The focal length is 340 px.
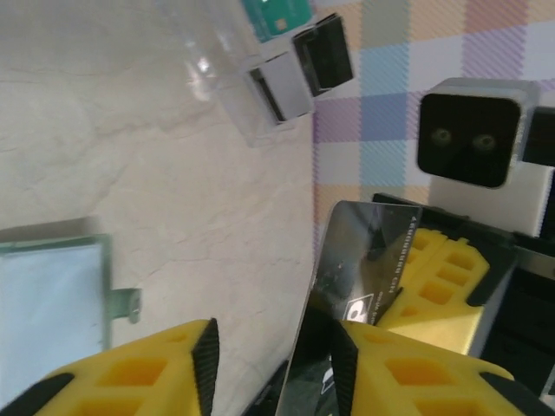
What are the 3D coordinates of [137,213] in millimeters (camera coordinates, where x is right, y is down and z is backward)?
(-110, 4, -277)

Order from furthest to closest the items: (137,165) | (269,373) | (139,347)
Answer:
(269,373) → (137,165) → (139,347)

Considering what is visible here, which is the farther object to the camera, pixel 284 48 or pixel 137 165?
pixel 284 48

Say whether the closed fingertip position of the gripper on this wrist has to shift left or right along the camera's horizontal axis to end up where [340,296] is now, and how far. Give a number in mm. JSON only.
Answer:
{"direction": "right", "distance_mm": 18}

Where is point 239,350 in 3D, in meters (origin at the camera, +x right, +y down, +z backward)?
(-0.042, 0.182, -0.437)

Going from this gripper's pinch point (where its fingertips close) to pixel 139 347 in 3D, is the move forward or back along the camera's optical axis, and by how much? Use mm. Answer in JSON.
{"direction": "back", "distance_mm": 20}

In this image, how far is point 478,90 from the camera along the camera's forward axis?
13.9 cm

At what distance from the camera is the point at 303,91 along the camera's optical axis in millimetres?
396

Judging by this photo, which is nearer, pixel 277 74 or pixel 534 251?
pixel 534 251

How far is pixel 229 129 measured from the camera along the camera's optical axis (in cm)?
39.0

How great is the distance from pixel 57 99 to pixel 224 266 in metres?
0.241

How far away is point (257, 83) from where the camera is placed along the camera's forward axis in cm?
37.4

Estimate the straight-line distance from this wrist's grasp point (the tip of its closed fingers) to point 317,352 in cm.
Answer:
1.3

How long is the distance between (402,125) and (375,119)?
0.177 ft

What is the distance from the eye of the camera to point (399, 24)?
2.036 ft

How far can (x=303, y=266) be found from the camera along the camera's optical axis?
63.8 centimetres

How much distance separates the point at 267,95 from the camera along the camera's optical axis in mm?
390

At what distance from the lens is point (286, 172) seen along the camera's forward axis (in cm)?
54.3

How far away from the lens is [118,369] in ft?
0.223

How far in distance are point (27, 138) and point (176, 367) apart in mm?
198

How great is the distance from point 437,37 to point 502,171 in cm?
57.0

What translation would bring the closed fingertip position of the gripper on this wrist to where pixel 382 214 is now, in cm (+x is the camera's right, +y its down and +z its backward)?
(3.0, -3.4, -0.2)

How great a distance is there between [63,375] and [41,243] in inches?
6.69

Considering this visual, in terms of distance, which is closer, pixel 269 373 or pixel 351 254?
pixel 351 254

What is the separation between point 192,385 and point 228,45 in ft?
1.176

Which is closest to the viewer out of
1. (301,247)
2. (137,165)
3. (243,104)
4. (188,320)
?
(137,165)

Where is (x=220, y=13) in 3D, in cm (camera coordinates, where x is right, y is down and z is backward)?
(-5.2, -19.7, -33.9)
